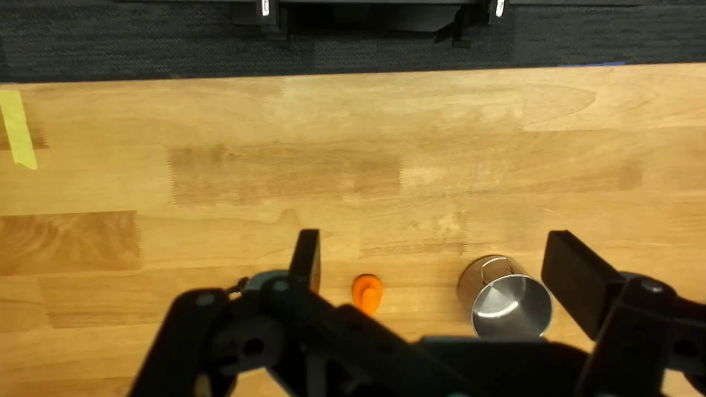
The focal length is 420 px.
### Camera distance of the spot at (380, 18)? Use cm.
108

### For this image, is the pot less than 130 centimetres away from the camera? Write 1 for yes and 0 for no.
1

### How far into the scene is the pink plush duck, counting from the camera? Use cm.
not in view

